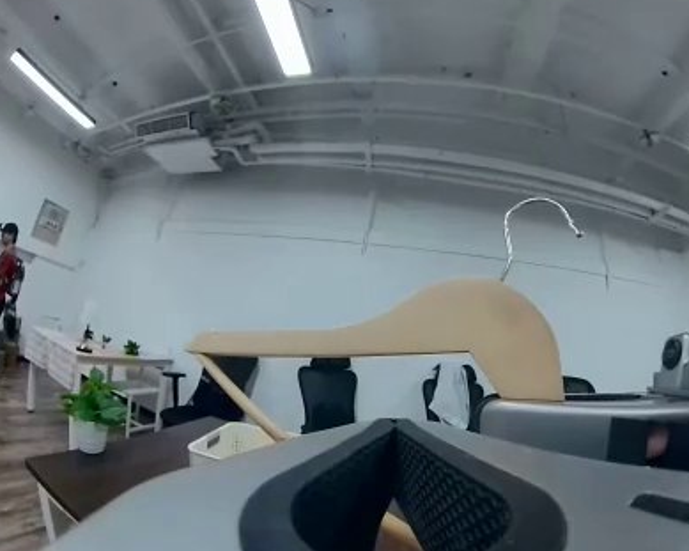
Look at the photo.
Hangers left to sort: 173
Input: How distant is the basket at [229, 440] from the spot at pixel [176, 89], in cm? Leave out the unit.
Output: 348
Input: how far is the spot at pixel [576, 144] from the spot at pixel [372, 362] in real life
Answer in cm. Leave out the unit.
Output: 298
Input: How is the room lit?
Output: It is lit by bright, long ceiling lights.
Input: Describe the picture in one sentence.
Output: A wide-angle view shows a wooden hanger close to a gripper, in a white-walled room with desks, black chairs, a potted plant and a white basket.
Input: What's the camera's distance to the basket at [229, 440], in cm? Leave out the unit.
Output: 67
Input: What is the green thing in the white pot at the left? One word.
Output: Plant
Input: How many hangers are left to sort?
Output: There are 173 hangers left to sort.
